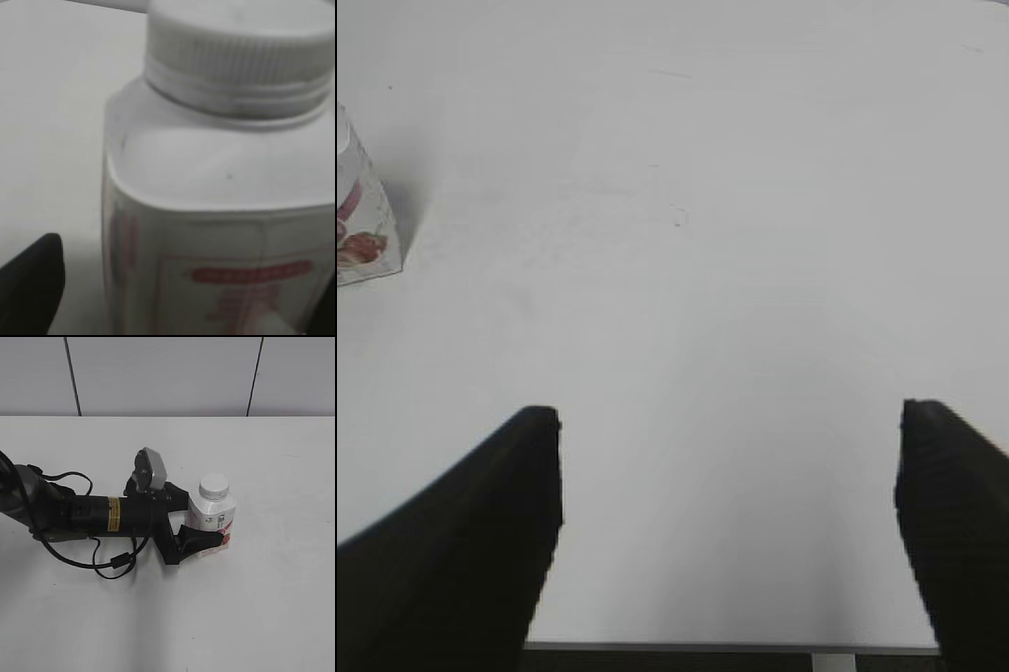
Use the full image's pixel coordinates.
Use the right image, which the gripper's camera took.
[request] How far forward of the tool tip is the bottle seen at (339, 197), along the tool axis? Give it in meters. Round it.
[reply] Something like 0.31 m.
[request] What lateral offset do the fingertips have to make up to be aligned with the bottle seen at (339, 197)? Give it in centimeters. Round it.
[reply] About 23 cm left.
